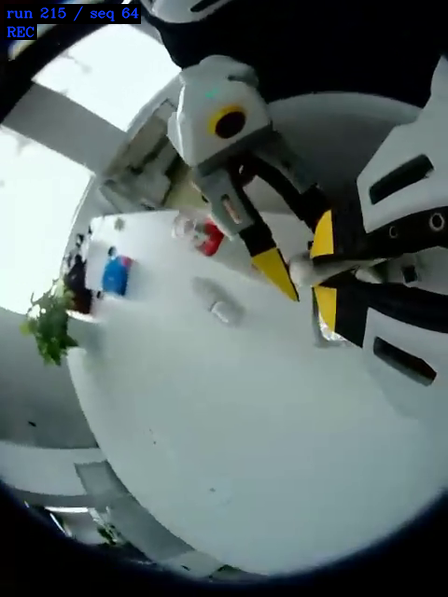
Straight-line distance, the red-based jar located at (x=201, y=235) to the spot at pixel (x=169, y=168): 2.255 meters.
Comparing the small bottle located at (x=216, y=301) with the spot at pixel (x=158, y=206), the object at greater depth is the spot at pixel (x=158, y=206).
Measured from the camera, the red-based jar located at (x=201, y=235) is 0.211 meters away.
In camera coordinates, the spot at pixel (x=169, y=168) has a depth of 1.974 meters.
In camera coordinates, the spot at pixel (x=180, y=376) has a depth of 0.363 meters.
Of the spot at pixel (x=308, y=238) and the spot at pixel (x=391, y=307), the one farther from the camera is the spot at pixel (x=308, y=238).
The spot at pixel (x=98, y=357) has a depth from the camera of 0.624 meters.
